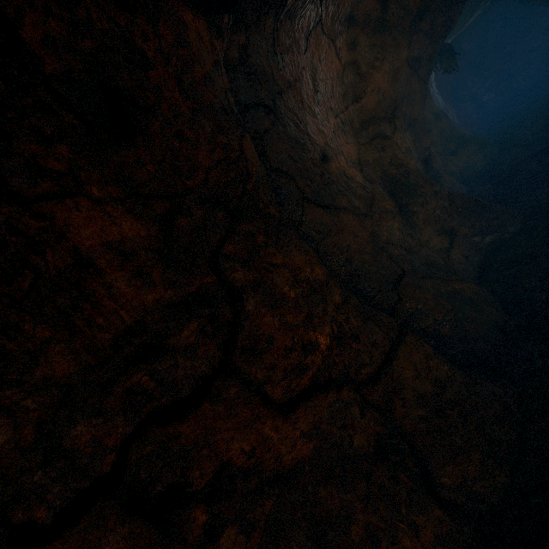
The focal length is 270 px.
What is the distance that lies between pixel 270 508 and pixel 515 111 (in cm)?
1805

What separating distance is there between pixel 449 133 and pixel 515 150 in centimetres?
225

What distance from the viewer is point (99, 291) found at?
1.69 metres

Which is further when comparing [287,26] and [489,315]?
[489,315]

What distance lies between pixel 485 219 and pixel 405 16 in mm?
4064

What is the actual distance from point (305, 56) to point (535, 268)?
4314 mm

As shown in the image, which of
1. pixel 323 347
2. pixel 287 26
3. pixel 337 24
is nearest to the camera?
pixel 323 347

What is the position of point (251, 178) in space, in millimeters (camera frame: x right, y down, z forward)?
(-224, -945, 2711)

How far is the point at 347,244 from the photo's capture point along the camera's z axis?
3695 millimetres

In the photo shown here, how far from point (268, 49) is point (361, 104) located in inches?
118

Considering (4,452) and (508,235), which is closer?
(4,452)

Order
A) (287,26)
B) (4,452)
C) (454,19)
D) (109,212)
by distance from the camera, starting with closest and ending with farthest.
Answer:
(4,452), (109,212), (287,26), (454,19)

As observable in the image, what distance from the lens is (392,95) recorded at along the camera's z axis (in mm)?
5809

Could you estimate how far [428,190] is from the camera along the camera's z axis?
18.0 feet

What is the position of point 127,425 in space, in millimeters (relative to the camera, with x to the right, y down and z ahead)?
(-839, 863, 1565)

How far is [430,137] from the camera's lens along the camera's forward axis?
845cm

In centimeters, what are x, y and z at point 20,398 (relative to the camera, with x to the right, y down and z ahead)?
(-125, 61, 135)

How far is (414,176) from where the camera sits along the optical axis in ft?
17.9

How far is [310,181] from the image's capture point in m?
3.63

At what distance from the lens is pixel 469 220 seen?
5.34 metres

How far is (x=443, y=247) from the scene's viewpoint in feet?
16.6

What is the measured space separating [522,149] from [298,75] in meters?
9.14

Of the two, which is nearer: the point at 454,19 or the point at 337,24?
the point at 337,24
